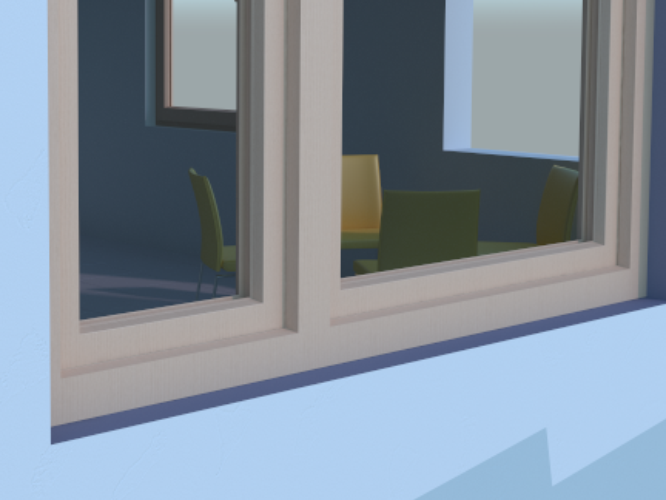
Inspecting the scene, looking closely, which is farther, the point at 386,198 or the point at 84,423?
the point at 386,198

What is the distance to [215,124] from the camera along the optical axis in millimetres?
7545

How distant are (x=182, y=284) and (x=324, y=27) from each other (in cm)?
481

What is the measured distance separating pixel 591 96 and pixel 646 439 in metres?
0.67

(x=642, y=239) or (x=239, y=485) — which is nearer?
(x=239, y=485)

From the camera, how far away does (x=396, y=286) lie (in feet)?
7.59

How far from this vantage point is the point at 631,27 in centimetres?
270

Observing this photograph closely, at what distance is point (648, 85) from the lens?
2.75 metres

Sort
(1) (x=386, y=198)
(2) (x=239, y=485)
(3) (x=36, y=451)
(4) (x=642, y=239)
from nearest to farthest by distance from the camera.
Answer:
(3) (x=36, y=451), (2) (x=239, y=485), (4) (x=642, y=239), (1) (x=386, y=198)

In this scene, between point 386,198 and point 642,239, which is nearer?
point 642,239

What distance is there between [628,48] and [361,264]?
2.56 meters

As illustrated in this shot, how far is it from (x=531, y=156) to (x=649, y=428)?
11.2 feet

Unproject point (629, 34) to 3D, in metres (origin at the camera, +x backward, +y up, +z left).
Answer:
(-2.70, 0.42, -0.58)

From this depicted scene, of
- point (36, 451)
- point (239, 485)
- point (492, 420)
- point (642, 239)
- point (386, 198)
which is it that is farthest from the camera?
point (386, 198)

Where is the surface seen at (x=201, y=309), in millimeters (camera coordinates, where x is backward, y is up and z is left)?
(-2024, -88, 195)

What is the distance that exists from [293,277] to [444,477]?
1.50 feet

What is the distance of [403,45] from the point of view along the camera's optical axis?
646cm

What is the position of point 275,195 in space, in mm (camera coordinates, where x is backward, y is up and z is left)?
(-2088, 84, 89)

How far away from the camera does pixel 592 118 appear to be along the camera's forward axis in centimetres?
273

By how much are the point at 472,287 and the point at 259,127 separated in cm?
59

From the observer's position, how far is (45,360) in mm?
1710

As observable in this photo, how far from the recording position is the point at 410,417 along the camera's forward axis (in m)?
2.23

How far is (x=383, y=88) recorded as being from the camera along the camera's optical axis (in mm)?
6579
